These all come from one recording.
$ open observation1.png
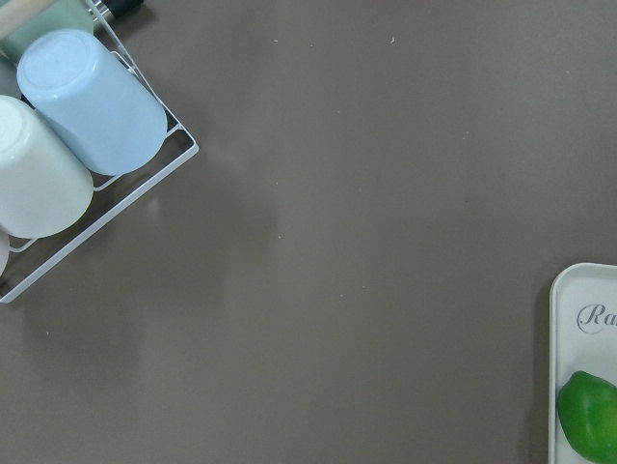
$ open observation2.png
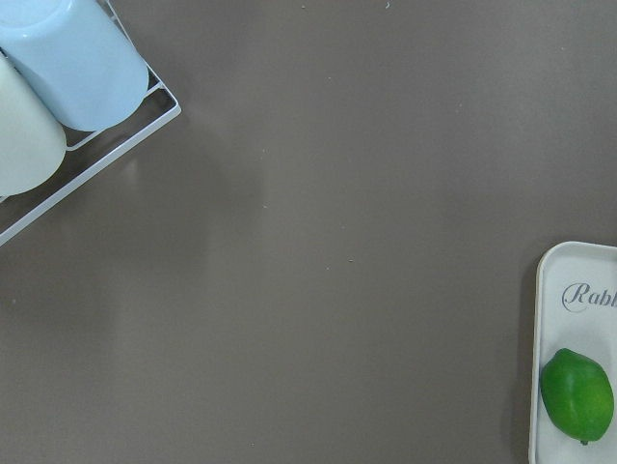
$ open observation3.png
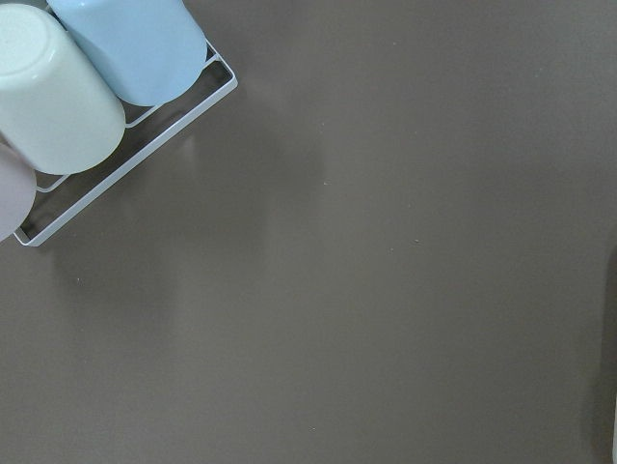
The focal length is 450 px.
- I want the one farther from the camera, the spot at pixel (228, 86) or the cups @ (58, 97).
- the spot at pixel (228, 86)
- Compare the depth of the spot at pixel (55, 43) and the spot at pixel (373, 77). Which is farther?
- the spot at pixel (373, 77)
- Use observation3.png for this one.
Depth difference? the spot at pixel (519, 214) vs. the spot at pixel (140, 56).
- 10.8cm
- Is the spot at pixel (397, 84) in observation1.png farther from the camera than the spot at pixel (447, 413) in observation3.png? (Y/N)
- Y
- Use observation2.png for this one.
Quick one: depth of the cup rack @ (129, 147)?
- 39.6cm
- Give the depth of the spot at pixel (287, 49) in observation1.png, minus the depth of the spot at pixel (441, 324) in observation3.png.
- 8.1cm
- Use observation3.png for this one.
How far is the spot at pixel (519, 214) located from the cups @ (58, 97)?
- 34.2cm
